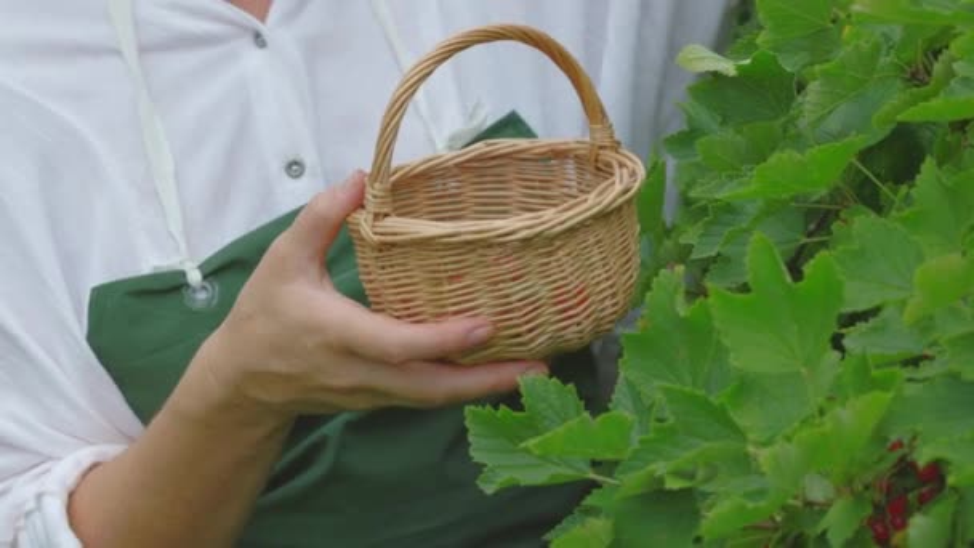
**Question:** distance camera pixel (x=556, y=245)
I need it in meters. Digits only.
**Answer:** 1.23

**Question:** distance camera the wicker basket
I need it in meters. Digits only.
**Answer:** 1.20

**Question:** distance camera the basket handle
I need it in meters. Digits only.
**Answer:** 1.24

**Question:** distance camera pixel (x=527, y=188)
I need it in meters. Digits only.
**Answer:** 1.43

**Question:** distance camera pixel (x=784, y=390)
I need it in meters. Digits only.
**Answer:** 0.87

**Question:** distance camera pixel (x=891, y=77)
I need it in meters. Digits only.
**Answer:** 1.04

